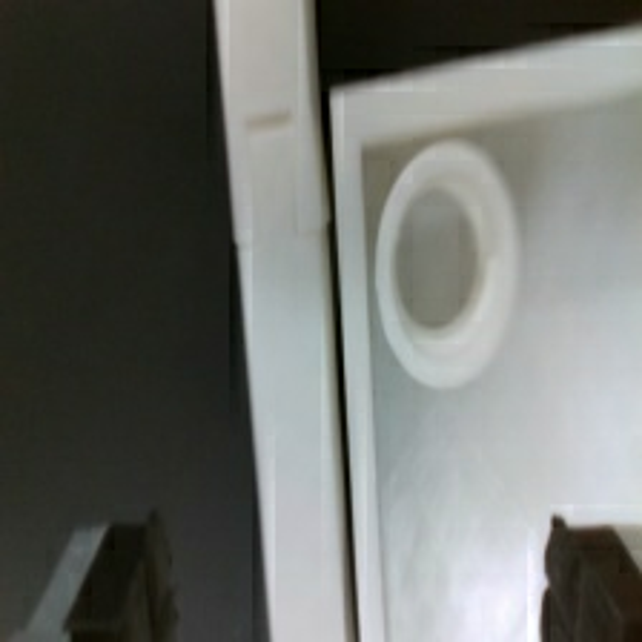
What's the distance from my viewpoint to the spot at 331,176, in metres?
0.111 metres.
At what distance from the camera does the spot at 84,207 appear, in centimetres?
14.4 centimetres.
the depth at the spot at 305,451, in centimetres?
11.5 centimetres.
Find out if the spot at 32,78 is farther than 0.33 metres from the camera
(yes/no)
No.
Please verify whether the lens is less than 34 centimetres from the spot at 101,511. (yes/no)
Yes.
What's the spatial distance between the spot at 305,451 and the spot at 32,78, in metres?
0.109 metres.
